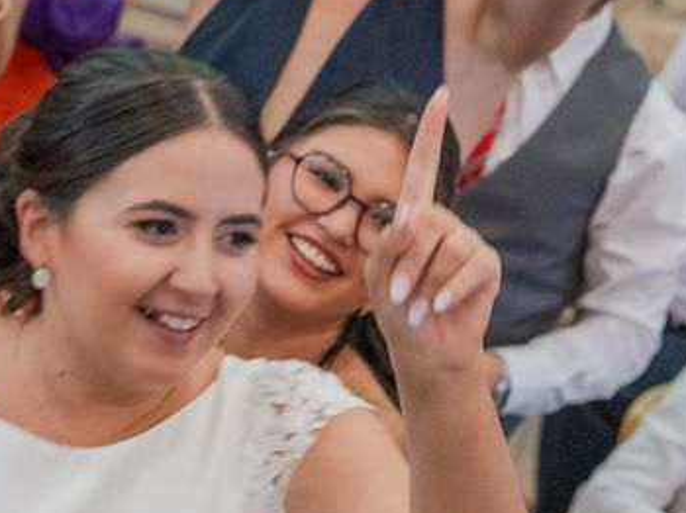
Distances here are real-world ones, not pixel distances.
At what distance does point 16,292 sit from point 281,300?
1.29 ft

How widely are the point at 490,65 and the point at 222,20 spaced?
33 cm

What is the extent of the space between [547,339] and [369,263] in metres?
1.71

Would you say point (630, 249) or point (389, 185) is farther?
point (630, 249)

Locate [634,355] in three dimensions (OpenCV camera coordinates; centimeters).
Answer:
(46, 16, 301)

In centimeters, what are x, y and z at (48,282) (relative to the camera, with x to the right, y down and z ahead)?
(-25, 2, 161)

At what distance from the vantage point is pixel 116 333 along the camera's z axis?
153cm

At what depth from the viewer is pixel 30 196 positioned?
5.34 feet

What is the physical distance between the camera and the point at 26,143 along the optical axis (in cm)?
166

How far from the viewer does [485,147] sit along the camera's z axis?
2.47 meters

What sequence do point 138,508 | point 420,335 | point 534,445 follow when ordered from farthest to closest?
1. point 534,445
2. point 138,508
3. point 420,335

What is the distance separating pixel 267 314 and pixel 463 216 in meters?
0.87

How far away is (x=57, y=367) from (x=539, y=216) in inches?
54.5

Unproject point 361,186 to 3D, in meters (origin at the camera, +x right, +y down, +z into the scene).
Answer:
(0.02, -0.07, 2.05)

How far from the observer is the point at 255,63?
2.22 m

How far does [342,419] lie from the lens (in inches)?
61.0

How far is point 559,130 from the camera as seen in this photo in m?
2.85

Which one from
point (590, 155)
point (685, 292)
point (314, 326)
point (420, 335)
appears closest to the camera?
point (420, 335)

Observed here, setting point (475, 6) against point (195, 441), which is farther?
point (475, 6)

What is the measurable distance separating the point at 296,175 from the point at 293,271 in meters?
0.11

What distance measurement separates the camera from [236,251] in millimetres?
1562

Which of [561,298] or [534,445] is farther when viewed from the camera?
[534,445]

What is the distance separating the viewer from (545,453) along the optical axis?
3.54 metres
